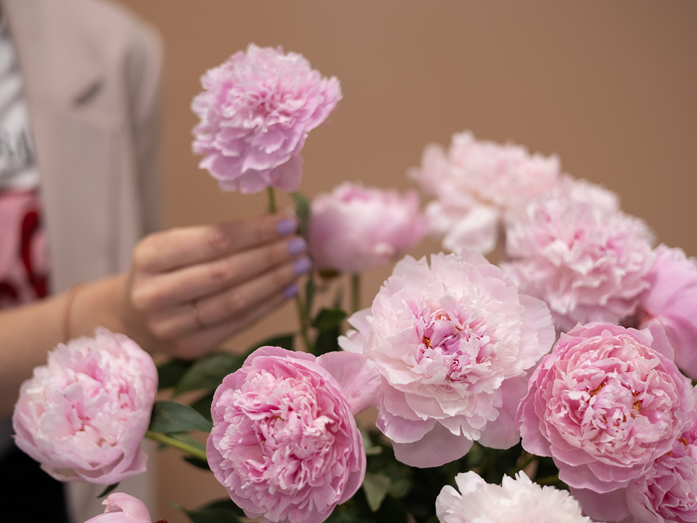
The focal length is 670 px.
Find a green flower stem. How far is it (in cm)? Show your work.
Location: (176, 444)
Edge pixels: (146, 432), (207, 460)
Apparent size = √((207 − 146)² + (460 − 432)²) = 67 px
Actual size ≈ 3.6 cm
Depth = focal length × actual size / apparent size = 670 × 3.6 / 67 = 36.0 cm
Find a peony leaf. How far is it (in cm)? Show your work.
Location: (208, 372)
Edge pixels: (174, 389), (240, 356)
Apparent size = √((240 − 174)² + (389 − 356)²) = 74 px
Actual size ≈ 5.0 cm
Depth = focal length × actual size / apparent size = 670 × 5.0 / 74 = 45.3 cm
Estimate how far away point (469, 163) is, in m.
0.527
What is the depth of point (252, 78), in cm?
37.8
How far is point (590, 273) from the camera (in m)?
0.377
